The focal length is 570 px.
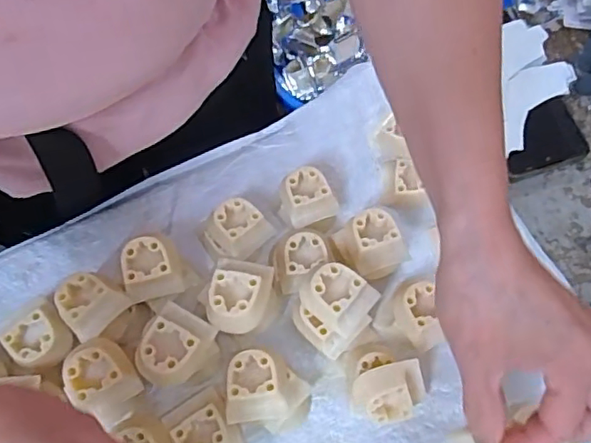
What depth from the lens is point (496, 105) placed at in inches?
11.01

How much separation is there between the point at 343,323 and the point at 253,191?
0.144 metres

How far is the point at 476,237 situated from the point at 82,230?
31.5cm

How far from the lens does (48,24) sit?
10.40 inches

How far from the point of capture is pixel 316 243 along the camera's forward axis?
404mm

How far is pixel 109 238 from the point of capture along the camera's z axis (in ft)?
1.470

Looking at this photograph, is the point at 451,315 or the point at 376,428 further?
the point at 376,428

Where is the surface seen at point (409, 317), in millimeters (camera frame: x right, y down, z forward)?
(77, 65, 380)

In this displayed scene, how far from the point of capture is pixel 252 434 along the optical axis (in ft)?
1.252

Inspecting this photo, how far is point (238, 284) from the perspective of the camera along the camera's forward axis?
36.6 centimetres

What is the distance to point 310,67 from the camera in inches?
26.08

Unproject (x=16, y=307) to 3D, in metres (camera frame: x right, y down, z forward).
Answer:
(-0.202, 0.062, 0.426)

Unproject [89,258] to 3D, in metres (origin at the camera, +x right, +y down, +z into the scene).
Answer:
(-0.155, 0.028, 0.439)

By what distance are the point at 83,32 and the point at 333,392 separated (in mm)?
268

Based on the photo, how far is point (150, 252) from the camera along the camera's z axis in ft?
1.273

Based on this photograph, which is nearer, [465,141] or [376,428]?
[465,141]

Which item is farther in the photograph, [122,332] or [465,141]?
[122,332]

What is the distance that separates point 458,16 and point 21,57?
212mm

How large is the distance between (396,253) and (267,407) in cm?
13.3

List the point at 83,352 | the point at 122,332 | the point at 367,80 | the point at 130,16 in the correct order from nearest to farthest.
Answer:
1. the point at 130,16
2. the point at 83,352
3. the point at 122,332
4. the point at 367,80

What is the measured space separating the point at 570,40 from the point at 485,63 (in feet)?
0.934

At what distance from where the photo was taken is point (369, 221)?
0.396m

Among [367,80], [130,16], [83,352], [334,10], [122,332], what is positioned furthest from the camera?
[334,10]
